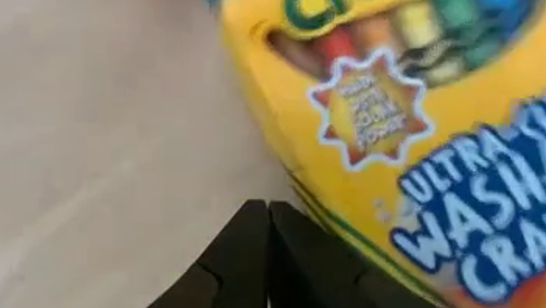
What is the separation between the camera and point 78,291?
0.120 metres

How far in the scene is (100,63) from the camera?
0.125m

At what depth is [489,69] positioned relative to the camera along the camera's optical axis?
0.099 meters

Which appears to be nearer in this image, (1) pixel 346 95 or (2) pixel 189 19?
(1) pixel 346 95

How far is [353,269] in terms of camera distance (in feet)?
0.246

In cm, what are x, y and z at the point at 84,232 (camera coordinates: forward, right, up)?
(12.2, -4.7, -2.0)

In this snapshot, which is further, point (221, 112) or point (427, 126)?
point (221, 112)

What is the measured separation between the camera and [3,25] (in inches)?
4.98

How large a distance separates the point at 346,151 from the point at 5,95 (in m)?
0.089

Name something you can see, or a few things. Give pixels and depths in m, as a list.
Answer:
- crayon box (461, 97): 0.099 m

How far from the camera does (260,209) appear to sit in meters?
0.100

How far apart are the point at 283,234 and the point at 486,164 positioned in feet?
0.133

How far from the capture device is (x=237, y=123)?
0.407ft

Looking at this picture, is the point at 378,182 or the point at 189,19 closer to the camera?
the point at 378,182

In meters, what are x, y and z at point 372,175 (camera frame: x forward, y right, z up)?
(0.099, 0.019, -0.004)

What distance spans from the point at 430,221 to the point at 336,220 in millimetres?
17

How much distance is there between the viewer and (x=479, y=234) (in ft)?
0.317
